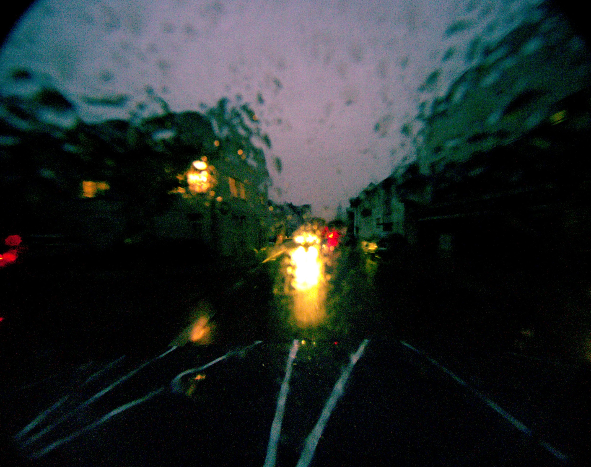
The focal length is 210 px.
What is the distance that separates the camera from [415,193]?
14087 mm

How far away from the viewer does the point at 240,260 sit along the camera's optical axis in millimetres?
12725

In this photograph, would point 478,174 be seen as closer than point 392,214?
Yes

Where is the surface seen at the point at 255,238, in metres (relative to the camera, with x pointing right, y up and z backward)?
(-3.49, -0.24, -17.35)

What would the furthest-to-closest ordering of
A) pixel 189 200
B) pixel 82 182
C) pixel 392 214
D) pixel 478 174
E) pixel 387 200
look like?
pixel 387 200 > pixel 392 214 > pixel 82 182 > pixel 189 200 > pixel 478 174

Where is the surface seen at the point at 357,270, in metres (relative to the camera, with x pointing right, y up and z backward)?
(2.63, -1.50, -9.02)

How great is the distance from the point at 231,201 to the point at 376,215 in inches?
799

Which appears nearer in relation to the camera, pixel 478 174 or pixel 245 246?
pixel 478 174

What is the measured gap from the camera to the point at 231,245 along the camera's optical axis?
13.4m

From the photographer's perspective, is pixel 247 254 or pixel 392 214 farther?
pixel 392 214

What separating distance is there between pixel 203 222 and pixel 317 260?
7.18 meters

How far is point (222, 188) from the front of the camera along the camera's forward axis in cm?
1230

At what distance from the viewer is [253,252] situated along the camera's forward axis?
17188 millimetres

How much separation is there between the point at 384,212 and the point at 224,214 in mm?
19075

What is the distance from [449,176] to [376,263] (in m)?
5.87

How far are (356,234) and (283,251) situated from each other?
24.6 meters

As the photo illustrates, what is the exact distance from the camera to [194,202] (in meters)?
12.5

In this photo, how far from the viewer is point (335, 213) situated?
1382 inches

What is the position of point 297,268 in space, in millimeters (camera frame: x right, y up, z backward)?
(33, -1541, -9786)

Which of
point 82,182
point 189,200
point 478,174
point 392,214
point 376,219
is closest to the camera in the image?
point 478,174

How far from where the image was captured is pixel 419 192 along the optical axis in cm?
1360

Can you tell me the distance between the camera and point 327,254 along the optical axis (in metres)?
15.7

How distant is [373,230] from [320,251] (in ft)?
44.6
